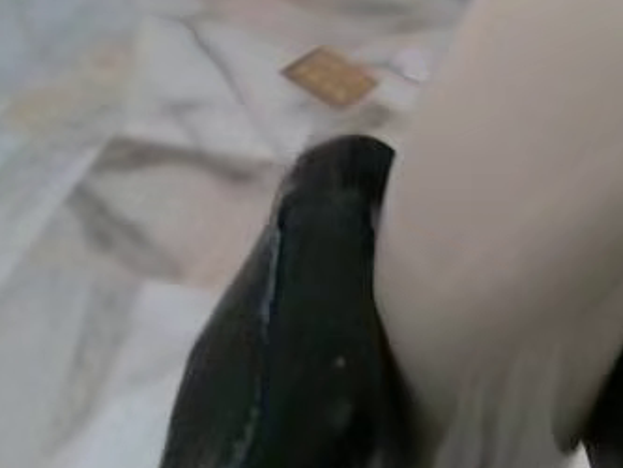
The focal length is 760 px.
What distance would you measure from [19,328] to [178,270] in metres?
0.202

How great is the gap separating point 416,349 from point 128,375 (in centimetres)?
90.0

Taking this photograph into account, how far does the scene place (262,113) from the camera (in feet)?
3.912

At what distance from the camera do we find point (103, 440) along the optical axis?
0.881 meters

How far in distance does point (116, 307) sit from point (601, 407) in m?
0.957

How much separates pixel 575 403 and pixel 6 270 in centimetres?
107.0

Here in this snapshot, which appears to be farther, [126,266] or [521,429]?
[126,266]

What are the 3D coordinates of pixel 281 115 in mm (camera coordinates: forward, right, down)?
(1183, -45, -186)

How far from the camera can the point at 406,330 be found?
65 mm

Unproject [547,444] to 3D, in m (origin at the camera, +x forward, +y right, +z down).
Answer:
(0.071, 0.022, 0.020)

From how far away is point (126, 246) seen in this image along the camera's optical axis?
1.049 m

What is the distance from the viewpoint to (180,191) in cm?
110.1

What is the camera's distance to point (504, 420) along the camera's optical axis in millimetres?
67

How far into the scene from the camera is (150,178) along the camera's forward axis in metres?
1.127

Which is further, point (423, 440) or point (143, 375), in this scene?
point (143, 375)

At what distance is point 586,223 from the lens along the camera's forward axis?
2.88 inches

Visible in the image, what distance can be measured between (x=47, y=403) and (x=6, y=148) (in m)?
0.472

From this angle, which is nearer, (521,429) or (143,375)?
(521,429)

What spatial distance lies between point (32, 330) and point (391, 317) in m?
0.986

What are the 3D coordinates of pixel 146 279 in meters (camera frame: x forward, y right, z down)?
(1.007, -0.208, 0.057)

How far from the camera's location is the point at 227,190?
109.1 cm
